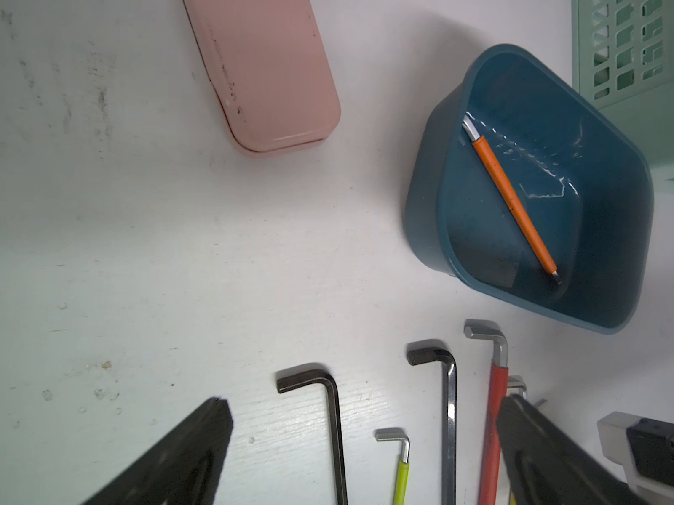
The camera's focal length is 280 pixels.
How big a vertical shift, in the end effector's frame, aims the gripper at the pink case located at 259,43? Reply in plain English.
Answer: On the wrist cam picture, the pink case is away from where the fingers aim, vertically, by 11.4 cm up.
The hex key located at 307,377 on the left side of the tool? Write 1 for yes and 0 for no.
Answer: 1
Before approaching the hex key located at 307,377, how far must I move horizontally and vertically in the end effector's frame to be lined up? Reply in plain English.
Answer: To line the gripper up with the hex key located at 307,377 in its own frame, it should move 4.1 cm left and 7.8 cm down.
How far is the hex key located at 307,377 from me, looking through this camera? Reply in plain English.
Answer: Relative to the camera, the hex key located at 307,377 sits at a depth of 20.1 cm.
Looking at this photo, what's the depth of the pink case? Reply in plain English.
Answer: The picture puts the pink case at a depth of 16.7 cm.
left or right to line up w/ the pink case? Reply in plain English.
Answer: In this image, the pink case sits on the gripper's left.
